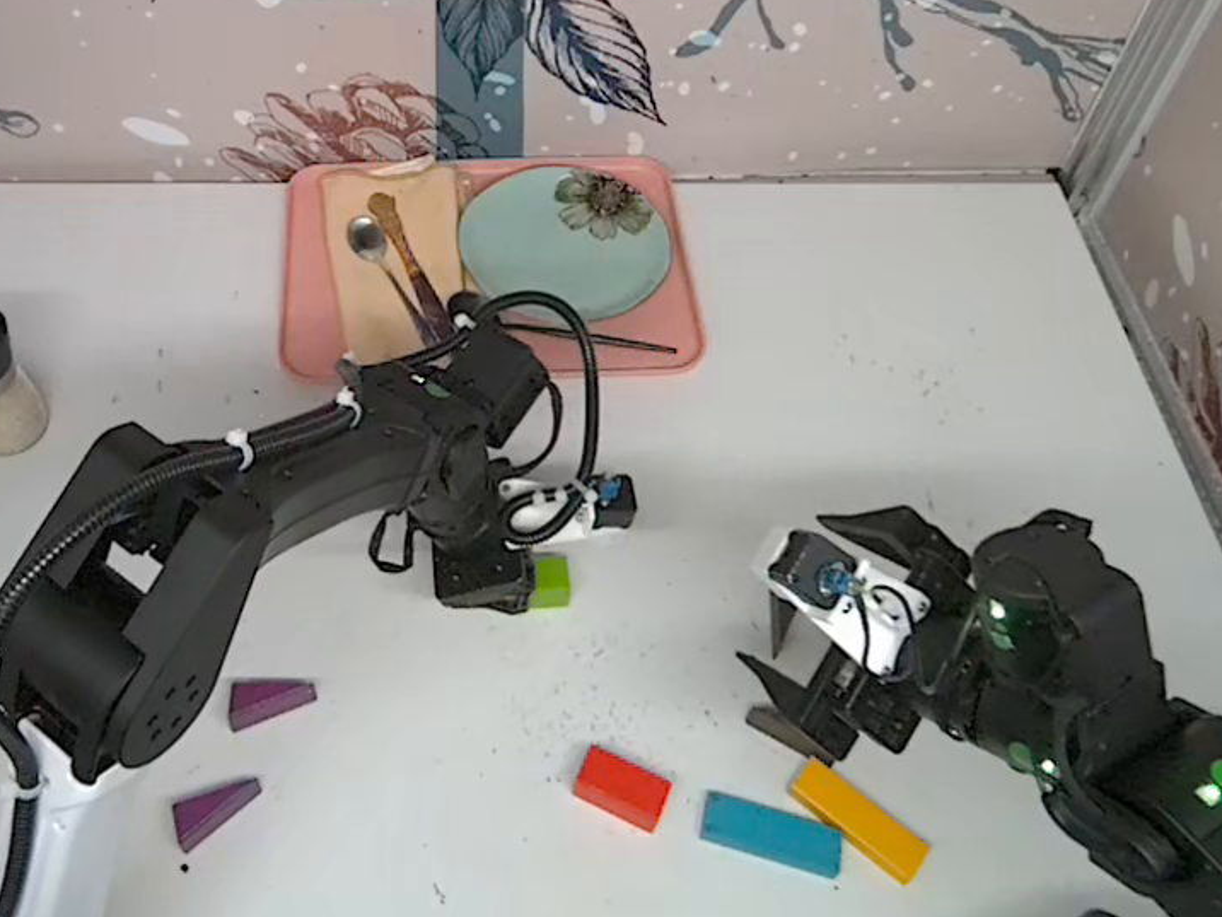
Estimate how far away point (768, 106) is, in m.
1.208
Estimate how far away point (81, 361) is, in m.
1.109
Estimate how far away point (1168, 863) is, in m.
0.524
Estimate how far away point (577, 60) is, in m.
1.180
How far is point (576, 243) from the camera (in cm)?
117.6
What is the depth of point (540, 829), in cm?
84.4
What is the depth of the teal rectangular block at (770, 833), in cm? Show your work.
Endpoints: (699, 811), (841, 855)
Physical size: about 9.5 cm
Size in pixels = sqrt((841 - 699)^2 + (855 - 811)^2) = 149 px
Focal length: about 1240 px
Depth = focal length * physical size / size in pixels = 1240 * 9.5 / 149 = 79.1 cm
